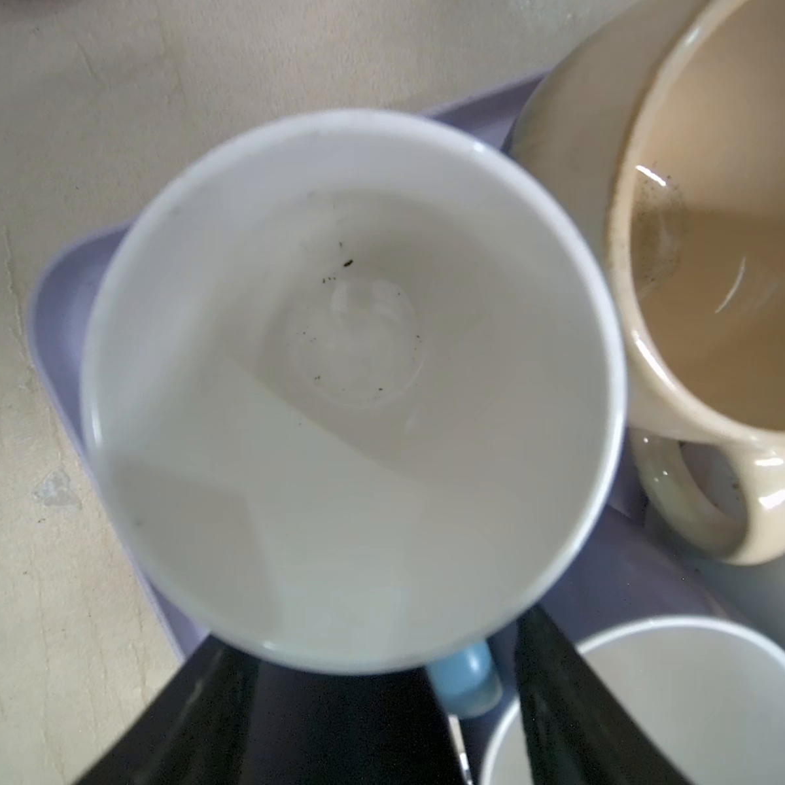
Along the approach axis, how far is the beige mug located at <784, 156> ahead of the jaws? Roughly 6.1 centimeters
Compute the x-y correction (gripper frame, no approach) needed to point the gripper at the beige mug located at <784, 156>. 10.0 centimeters to the right / 8.5 centimeters up
